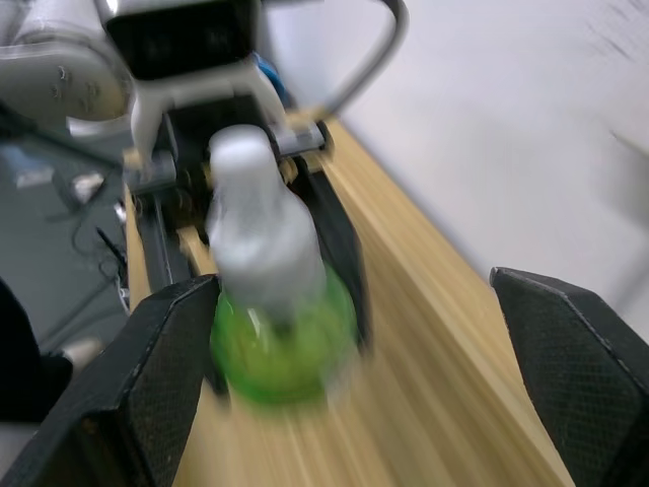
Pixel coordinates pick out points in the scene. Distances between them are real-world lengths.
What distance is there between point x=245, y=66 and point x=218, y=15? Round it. The distance is about 2 cm.
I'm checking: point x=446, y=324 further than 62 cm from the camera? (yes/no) No.
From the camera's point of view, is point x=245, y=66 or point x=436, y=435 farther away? Point x=436, y=435 is deeper.
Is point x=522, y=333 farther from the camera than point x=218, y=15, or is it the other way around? It's point x=218, y=15.
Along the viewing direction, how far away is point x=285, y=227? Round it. I'd say 11 cm.
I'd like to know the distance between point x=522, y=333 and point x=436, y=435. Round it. About 20 cm apart.
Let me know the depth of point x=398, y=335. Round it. Estimated at 31 cm.
